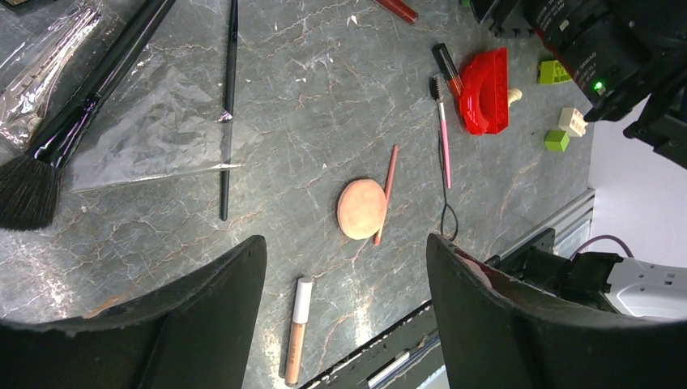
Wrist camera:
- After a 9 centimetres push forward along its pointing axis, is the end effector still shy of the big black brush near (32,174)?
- No
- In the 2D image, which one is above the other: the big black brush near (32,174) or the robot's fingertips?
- The big black brush near (32,174).
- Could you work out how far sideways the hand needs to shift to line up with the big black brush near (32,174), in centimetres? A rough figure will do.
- 16 centimetres to the left.
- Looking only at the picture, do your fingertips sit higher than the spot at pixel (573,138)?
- No.
